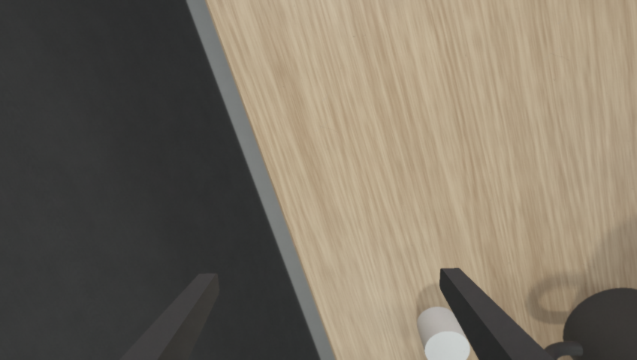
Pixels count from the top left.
Query: Check the distance from my fingertips to the cap.
Result: 16.9 cm.
Query: Check the distance from my fingertips to the spot at pixel (x=1, y=301).
Result: 37.4 cm.
Query: Check the distance from my fingertips to the spot at pixel (x=411, y=31).
Result: 18.3 cm.
Query: Check the distance from my fingertips to the spot at pixel (x=545, y=247).
Result: 21.7 cm.
